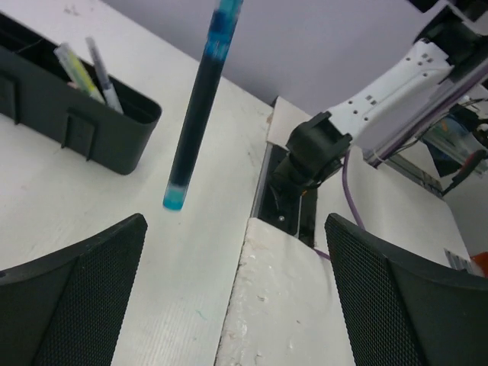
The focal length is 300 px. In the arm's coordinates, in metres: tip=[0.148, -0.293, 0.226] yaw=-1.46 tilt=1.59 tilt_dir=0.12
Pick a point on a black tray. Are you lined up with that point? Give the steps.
Black tray: pixel (114, 145)
Where the gripper would land if lowered straight down: (132, 346)
Offset right in the image: about -0.084 m
Offset up in the image: about 0.193 m
Image right, in the arm's axes = (cos(yaw), sin(yaw)) = (cos(-1.46), sin(-1.46)) = (0.111, -0.994)
Image up, in the arm's axes = (-sin(yaw), cos(yaw)) = (0.994, 0.111)
Move = offset right * image right + offset up * image up = -0.084 * (0.111, -0.994) + 0.193 * (0.994, 0.111) = (0.183, 0.105) m
New position = tip + move = (0.148, -0.293) + (0.183, 0.105) = (0.331, -0.188) m
Distance to move = sqrt(0.183^2 + 0.105^2) = 0.211 m
Lined up (within 0.02 m)? 0.211 >= 0.02, so no
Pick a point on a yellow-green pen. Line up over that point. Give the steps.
Yellow-green pen: pixel (76, 69)
Where the gripper would land if lowered straight down: (132, 346)
Offset right in the image: about -0.145 m
Offset up in the image: about 0.228 m
Image right, in the arm's axes = (cos(yaw), sin(yaw)) = (cos(-1.46), sin(-1.46)) = (0.111, -0.994)
Image up, in the arm's axes = (-sin(yaw), cos(yaw)) = (0.994, 0.111)
Move = offset right * image right + offset up * image up = -0.145 * (0.111, -0.994) + 0.228 * (0.994, 0.111) = (0.211, 0.169) m
New position = tip + move = (0.148, -0.293) + (0.211, 0.169) = (0.359, -0.124) m
Distance to move = sqrt(0.211^2 + 0.169^2) = 0.270 m
Lined up to begin with (within 0.02 m)? 0.270 >= 0.02, so no
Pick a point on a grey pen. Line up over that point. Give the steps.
Grey pen: pixel (103, 72)
Where the gripper would land if lowered straight down: (132, 346)
Offset right in the image: about -0.121 m
Offset up in the image: about 0.241 m
Image right, in the arm's axes = (cos(yaw), sin(yaw)) = (cos(-1.46), sin(-1.46)) = (0.111, -0.994)
Image up, in the arm's axes = (-sin(yaw), cos(yaw)) = (0.994, 0.111)
Move = offset right * image right + offset up * image up = -0.121 * (0.111, -0.994) + 0.241 * (0.994, 0.111) = (0.226, 0.147) m
New position = tip + move = (0.148, -0.293) + (0.226, 0.147) = (0.374, -0.146) m
Distance to move = sqrt(0.226^2 + 0.147^2) = 0.270 m
Lined up to begin with (within 0.02 m)? 0.270 >= 0.02, so no
